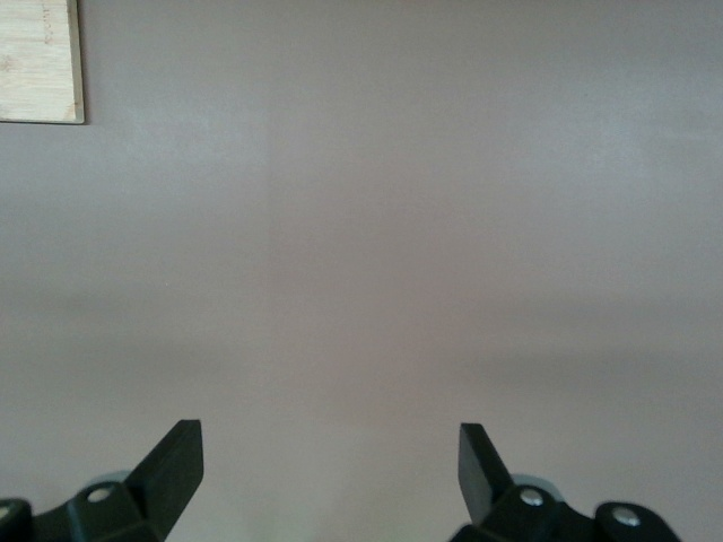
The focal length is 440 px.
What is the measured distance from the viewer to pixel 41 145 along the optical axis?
55.5cm

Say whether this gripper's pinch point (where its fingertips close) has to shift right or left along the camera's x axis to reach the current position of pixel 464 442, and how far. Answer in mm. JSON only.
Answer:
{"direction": "right", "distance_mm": 43}

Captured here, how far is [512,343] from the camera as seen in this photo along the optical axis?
57.3cm

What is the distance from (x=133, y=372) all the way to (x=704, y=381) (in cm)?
76.8

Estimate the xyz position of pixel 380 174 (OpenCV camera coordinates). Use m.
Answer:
(0.020, -0.122, 0.544)

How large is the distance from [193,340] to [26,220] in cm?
26.9

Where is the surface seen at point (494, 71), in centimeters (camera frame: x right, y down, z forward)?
(15.5, -24.0, 51.7)

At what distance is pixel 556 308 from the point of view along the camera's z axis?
0.562 m

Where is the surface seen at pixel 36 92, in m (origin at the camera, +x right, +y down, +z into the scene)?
(-0.403, -0.222, 0.533)

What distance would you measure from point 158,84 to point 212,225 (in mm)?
184

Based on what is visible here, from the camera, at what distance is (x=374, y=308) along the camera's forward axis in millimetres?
573

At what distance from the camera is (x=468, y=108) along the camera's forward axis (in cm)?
52.6

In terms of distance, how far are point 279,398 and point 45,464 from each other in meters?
0.368

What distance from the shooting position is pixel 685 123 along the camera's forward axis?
518 millimetres

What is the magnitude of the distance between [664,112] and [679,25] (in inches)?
3.74

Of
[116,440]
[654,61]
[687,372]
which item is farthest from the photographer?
[116,440]

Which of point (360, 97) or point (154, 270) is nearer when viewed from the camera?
point (360, 97)

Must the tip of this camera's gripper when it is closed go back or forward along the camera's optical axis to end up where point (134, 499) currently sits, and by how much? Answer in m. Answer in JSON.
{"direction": "back", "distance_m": 0.052}

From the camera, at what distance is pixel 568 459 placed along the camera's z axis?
0.596 meters

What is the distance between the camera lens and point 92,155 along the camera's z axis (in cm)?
55.4

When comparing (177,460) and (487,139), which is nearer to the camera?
(177,460)

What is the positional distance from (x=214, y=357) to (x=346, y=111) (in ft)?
1.205

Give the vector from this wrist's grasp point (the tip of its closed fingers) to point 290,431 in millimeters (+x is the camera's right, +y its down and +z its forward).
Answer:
(-91, 162, 444)

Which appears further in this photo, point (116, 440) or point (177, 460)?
point (116, 440)

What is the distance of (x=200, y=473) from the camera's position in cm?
15.5

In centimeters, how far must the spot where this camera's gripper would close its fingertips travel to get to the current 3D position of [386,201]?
41.5

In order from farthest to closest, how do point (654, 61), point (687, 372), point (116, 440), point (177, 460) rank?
point (116, 440), point (687, 372), point (654, 61), point (177, 460)
